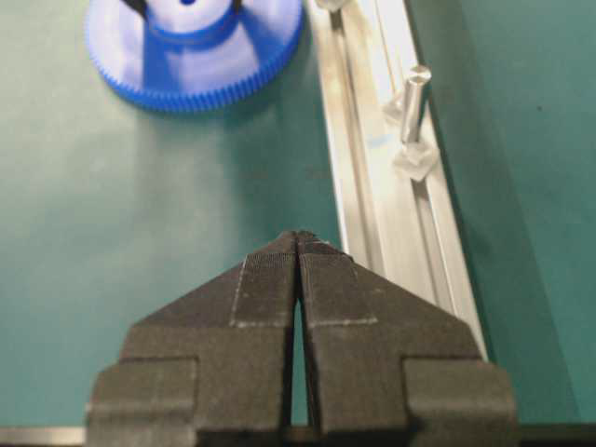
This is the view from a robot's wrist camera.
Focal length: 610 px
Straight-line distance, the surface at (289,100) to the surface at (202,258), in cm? 11.7cm
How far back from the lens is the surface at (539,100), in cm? 36.3cm
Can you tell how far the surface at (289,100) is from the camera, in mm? 383mm
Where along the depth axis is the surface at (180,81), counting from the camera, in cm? 38.4cm
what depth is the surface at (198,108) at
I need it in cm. 38.5cm
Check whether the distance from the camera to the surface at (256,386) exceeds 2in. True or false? true
